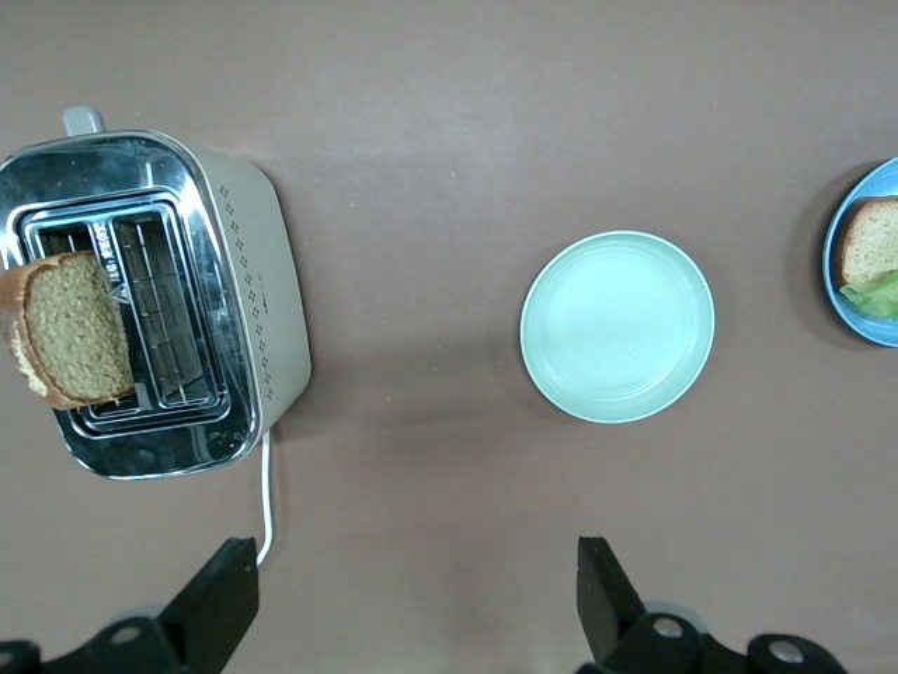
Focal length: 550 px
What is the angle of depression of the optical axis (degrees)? 79 deg
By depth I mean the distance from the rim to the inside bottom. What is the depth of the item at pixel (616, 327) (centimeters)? 1.5 cm
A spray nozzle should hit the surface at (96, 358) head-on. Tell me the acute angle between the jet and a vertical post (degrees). 77 deg
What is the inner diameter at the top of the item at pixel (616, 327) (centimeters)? 18.7 cm
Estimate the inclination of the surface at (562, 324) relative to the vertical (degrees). 88 deg
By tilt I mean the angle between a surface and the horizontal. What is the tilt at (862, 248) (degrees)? 1 deg
